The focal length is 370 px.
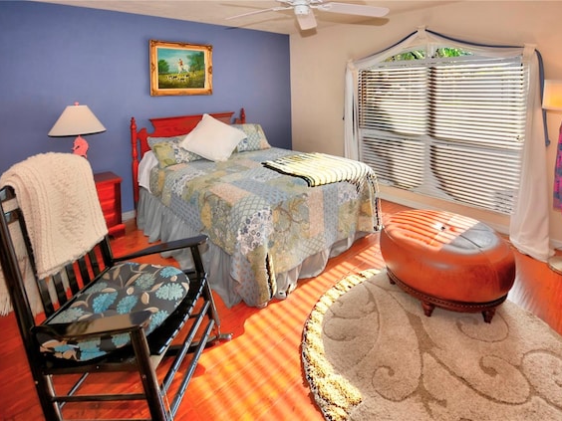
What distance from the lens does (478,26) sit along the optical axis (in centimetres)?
340

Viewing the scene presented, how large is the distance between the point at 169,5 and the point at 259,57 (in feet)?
5.56

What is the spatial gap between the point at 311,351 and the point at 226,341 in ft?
1.66

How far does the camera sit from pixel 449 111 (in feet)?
12.5

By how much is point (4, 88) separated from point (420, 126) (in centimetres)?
403

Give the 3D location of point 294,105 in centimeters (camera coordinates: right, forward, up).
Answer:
(20, 555, 157)

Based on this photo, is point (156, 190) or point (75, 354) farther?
point (156, 190)

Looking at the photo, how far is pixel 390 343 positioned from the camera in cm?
210

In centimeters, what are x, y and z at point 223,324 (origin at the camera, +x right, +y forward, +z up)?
(-36, 235, -73)

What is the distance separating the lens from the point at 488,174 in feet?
11.8

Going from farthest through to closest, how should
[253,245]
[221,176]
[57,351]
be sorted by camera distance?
[221,176], [253,245], [57,351]

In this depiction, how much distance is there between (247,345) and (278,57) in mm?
4298

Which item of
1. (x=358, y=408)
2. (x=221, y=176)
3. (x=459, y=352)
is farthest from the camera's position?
(x=221, y=176)

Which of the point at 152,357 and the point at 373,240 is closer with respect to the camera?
the point at 152,357

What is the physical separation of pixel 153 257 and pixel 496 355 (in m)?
2.64

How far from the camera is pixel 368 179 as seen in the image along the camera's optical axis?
3.33 meters

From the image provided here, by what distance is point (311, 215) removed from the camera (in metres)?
2.81

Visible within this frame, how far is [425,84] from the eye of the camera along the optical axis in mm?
3967

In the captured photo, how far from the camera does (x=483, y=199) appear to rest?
3.71m

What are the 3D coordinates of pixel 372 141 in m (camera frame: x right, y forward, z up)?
(1.17, 4.73, 0.88)

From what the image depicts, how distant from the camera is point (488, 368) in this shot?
1.89 metres

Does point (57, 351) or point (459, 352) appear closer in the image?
point (57, 351)

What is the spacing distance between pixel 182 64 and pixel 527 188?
374 centimetres
